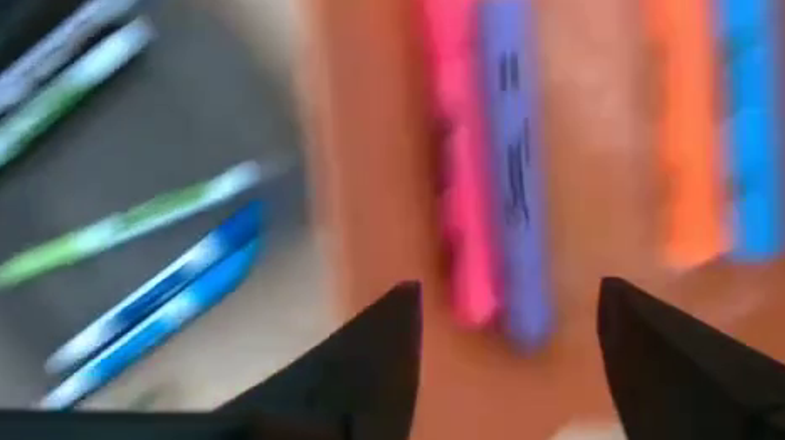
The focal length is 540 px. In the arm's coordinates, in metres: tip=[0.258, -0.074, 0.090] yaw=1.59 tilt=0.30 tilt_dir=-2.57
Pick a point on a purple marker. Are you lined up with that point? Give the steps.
Purple marker: pixel (511, 155)
Spot straight below the gripper: (521, 232)
Offset right in the image ≈ -0.003 m
Offset up in the image ≈ 0.028 m
Image right, in the arm's axes = (cos(yaw), sin(yaw)) = (cos(1.59), sin(1.59)) = (-0.019, 1.000)
Image up, in the arm's axes = (-sin(yaw), cos(yaw)) = (-1.000, -0.019)
Move = offset right * image right + offset up * image up = -0.003 * (-0.019, 1.000) + 0.028 * (-1.000, -0.019) = (-0.028, -0.004) m
New position = tip + move = (0.258, -0.074) + (-0.028, -0.004) = (0.230, -0.078) m
Distance to move = sqrt((-0.028)^2 + (-0.004)^2) = 0.028 m
Lined up (within 0.02 m)? 0.028 >= 0.02, so no
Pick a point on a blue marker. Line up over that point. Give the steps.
Blue marker: pixel (748, 71)
Spot straight below the gripper: (521, 232)
Offset right in the image ≈ 0.076 m
Offset up in the image ≈ 0.057 m
Image right, in the arm's axes = (cos(yaw), sin(yaw)) = (cos(1.59), sin(1.59)) = (-0.019, 1.000)
Image up, in the arm's axes = (-sin(yaw), cos(yaw)) = (-1.000, -0.019)
Move = offset right * image right + offset up * image up = 0.076 * (-0.019, 1.000) + 0.057 * (-1.000, -0.019) = (-0.058, 0.075) m
New position = tip + move = (0.258, -0.074) + (-0.058, 0.075) = (0.200, 0.001) m
Distance to move = sqrt((-0.058)^2 + 0.075^2) = 0.095 m
Lined up already (within 0.02 m)? 0.095 >= 0.02, so no
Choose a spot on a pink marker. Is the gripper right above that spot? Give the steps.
Pink marker: pixel (454, 138)
Spot straight below the gripper: (521, 232)
Offset right in the image ≈ -0.023 m
Offset up in the image ≈ 0.034 m
Image right, in the arm's axes = (cos(yaw), sin(yaw)) = (cos(1.59), sin(1.59)) = (-0.019, 1.000)
Image up, in the arm's axes = (-sin(yaw), cos(yaw)) = (-1.000, -0.019)
Move = offset right * image right + offset up * image up = -0.023 * (-0.019, 1.000) + 0.034 * (-1.000, -0.019) = (-0.034, -0.024) m
New position = tip + move = (0.258, -0.074) + (-0.034, -0.024) = (0.224, -0.098) m
Distance to move = sqrt((-0.034)^2 + (-0.024)^2) = 0.042 m
Lined up (within 0.02 m)? 0.042 >= 0.02, so no
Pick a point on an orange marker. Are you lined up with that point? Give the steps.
Orange marker: pixel (673, 71)
Spot straight below the gripper: (521, 232)
Offset right in the image ≈ 0.051 m
Offset up in the image ≈ 0.057 m
Image right, in the arm's axes = (cos(yaw), sin(yaw)) = (cos(1.59), sin(1.59)) = (-0.019, 1.000)
Image up, in the arm's axes = (-sin(yaw), cos(yaw)) = (-1.000, -0.019)
Move = offset right * image right + offset up * image up = 0.051 * (-0.019, 1.000) + 0.057 * (-1.000, -0.019) = (-0.058, 0.050) m
New position = tip + move = (0.258, -0.074) + (-0.058, 0.050) = (0.200, -0.024) m
Distance to move = sqrt((-0.058)^2 + 0.050^2) = 0.077 m
Lined up (within 0.02 m)? 0.077 >= 0.02, so no
